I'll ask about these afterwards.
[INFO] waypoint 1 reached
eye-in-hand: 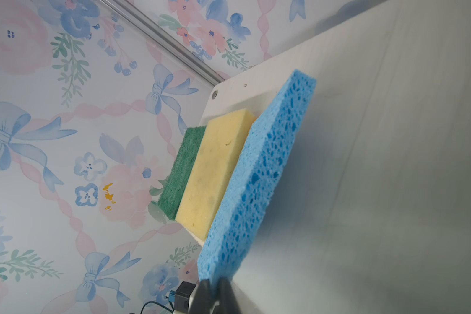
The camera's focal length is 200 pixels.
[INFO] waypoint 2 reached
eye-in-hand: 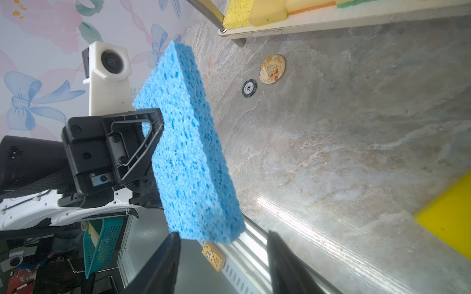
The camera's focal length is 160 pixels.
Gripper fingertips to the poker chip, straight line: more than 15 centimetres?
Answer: yes
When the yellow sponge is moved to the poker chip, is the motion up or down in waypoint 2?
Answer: down
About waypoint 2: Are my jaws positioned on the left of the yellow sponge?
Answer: yes
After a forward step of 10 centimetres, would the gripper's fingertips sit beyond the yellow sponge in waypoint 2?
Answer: no
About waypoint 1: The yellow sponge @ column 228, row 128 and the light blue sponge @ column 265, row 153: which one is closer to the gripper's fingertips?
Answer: light blue sponge
